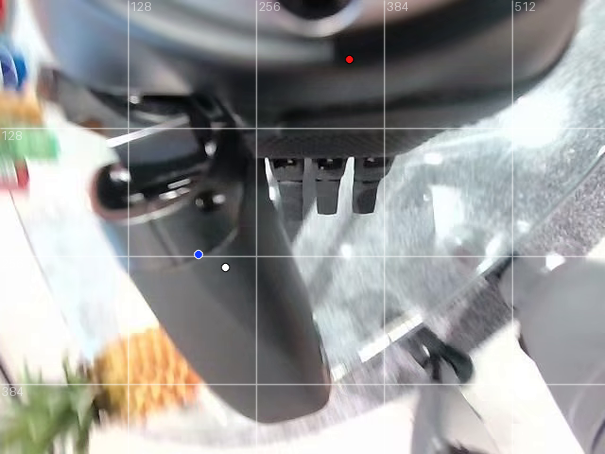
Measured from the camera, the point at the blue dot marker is six centimetres away.
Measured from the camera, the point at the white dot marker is seven centimetres away.
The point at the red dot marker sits five centimetres from the camera.
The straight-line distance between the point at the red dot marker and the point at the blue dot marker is five centimetres.
